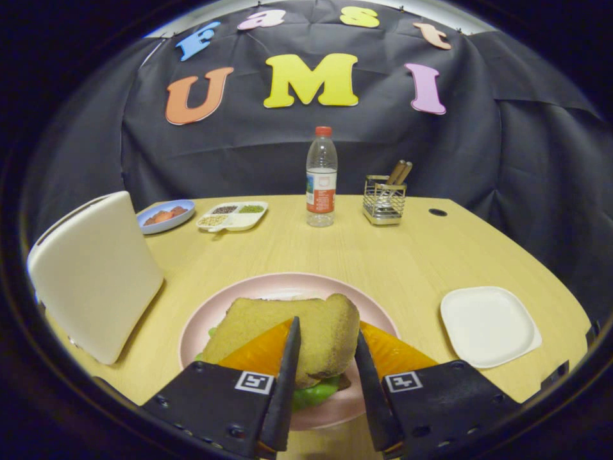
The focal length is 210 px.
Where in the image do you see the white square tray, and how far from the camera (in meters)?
(489, 326), 0.149 meters

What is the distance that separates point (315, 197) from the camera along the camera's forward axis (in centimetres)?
41.8

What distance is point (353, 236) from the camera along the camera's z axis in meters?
0.40

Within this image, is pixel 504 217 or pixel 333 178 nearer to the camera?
pixel 333 178

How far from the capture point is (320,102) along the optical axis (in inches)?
25.44

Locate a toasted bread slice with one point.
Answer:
(275, 322)

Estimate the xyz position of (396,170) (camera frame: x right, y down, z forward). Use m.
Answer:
(0.169, -0.131, 0.353)

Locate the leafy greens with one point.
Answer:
(316, 391)

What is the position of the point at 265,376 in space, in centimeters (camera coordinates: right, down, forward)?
(-2.0, 7.0, 6.4)

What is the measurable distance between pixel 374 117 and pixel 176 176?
0.85 metres

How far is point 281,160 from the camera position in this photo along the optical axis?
73.7cm

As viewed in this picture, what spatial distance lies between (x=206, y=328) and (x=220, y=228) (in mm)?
281

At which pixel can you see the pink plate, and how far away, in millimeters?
(236,292), 229 millimeters

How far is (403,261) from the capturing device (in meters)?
0.31

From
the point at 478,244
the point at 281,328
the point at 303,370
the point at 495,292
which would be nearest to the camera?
the point at 303,370

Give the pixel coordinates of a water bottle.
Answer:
(321,179)

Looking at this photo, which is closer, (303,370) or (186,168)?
(303,370)

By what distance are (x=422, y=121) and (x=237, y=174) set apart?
79.3 cm

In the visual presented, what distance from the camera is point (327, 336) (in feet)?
0.36

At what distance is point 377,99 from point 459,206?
22.80 inches

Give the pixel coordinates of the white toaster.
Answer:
[95,275]

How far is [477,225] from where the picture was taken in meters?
0.45

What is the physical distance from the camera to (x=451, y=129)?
62.5 cm
